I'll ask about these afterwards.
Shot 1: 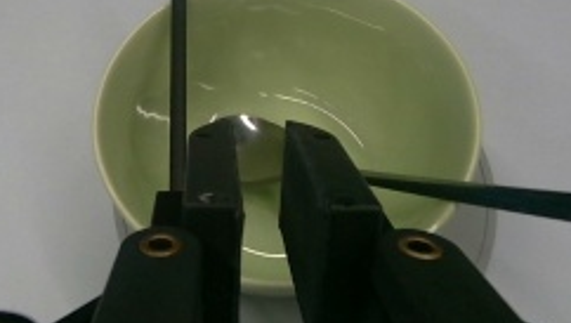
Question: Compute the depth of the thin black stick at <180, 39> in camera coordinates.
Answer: 17.8 cm

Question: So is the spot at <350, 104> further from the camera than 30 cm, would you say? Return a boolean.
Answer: false

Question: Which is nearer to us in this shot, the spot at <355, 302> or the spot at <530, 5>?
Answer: the spot at <355, 302>

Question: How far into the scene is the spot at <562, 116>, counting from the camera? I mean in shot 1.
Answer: 25.4 cm

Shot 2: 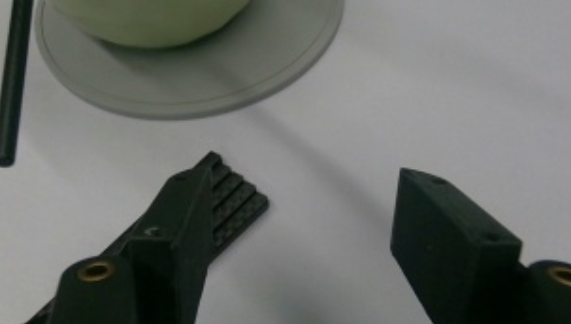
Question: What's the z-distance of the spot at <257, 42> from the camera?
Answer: 19.5 cm

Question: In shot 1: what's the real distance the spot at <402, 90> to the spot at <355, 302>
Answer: 13.4 cm

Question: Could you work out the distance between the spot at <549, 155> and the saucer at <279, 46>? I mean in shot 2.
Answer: 12.4 cm

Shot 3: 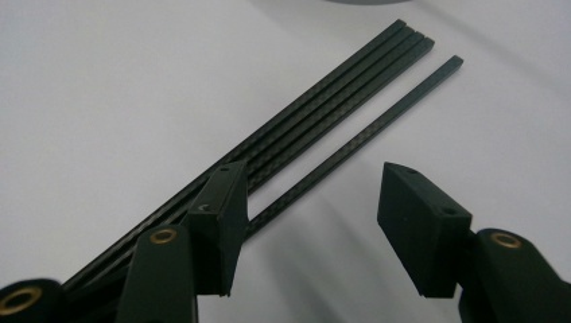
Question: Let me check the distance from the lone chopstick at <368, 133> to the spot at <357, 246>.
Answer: 5.4 cm

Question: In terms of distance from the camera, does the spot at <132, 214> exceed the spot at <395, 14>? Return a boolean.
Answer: false

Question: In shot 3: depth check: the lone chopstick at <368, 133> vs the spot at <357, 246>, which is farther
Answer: the lone chopstick at <368, 133>

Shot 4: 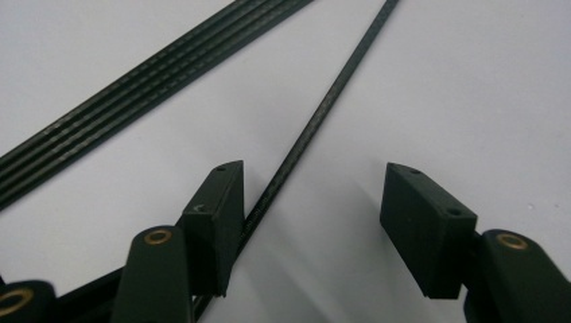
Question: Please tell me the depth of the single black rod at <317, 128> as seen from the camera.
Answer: 12.4 cm

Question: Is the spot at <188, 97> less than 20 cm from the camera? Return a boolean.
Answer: true

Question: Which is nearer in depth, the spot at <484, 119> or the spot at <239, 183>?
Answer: the spot at <239, 183>

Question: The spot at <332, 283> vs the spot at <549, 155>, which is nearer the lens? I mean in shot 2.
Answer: the spot at <332, 283>

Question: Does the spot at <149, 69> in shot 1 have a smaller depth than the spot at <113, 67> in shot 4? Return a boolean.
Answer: false

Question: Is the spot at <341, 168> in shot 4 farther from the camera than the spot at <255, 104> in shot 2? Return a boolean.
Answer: false

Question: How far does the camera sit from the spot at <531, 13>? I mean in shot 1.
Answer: 28.5 cm

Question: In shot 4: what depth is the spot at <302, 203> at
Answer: 11.3 cm

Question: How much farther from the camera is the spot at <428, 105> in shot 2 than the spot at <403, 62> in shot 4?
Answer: 4.6 cm

